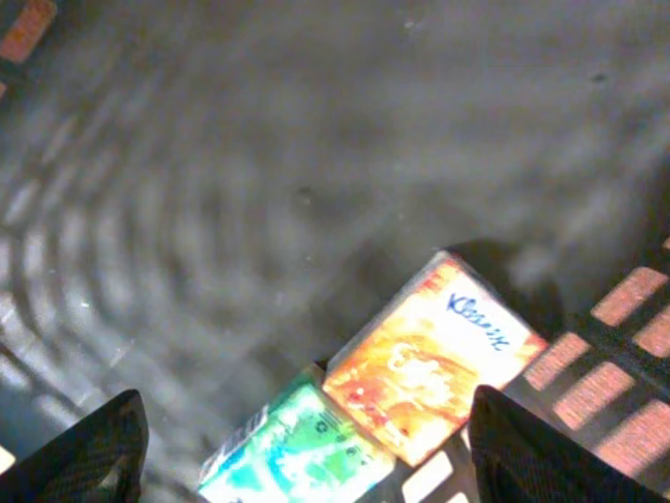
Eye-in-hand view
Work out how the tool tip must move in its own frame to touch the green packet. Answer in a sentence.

0.003 meters to the left, 0.089 meters down and 0.063 meters forward to get there.

